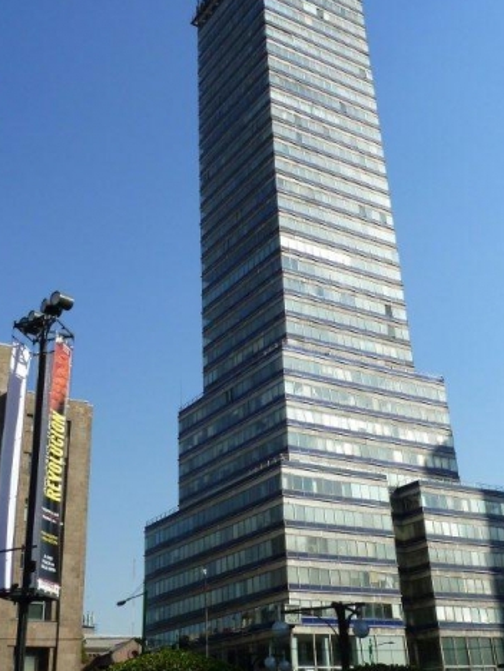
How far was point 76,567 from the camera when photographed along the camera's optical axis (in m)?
43.7

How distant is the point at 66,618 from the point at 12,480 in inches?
351

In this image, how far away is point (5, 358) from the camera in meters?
50.0

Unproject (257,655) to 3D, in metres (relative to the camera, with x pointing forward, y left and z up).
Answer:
(79.50, -0.47, -30.31)

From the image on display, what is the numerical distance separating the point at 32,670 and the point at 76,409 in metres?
13.7

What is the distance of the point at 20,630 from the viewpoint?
18389 mm

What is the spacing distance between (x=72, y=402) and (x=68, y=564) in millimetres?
9043

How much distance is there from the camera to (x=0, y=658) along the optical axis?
4064 cm

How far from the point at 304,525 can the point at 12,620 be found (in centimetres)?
4312

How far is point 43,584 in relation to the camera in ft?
94.4

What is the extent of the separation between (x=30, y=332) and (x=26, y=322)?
1.31ft

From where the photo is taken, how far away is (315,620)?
7799cm

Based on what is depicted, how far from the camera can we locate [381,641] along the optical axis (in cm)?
7998

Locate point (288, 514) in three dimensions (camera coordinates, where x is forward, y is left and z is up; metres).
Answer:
(80.49, -3.53, -17.25)

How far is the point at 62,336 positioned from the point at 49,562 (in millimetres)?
7433

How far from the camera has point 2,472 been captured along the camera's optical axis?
38.2 metres

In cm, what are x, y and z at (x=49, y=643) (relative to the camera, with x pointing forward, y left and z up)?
(4193, 1013, -1535)

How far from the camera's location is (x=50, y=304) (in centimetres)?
2190
